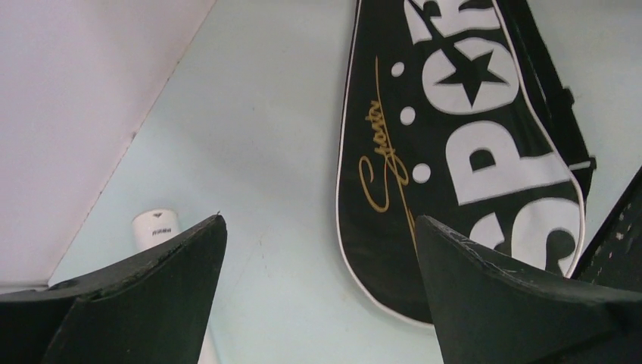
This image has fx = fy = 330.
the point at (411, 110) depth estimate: 36.1cm
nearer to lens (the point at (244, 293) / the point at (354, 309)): the point at (354, 309)
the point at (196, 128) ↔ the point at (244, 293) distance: 30.1cm
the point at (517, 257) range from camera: 29.2cm
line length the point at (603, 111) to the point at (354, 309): 32.5cm
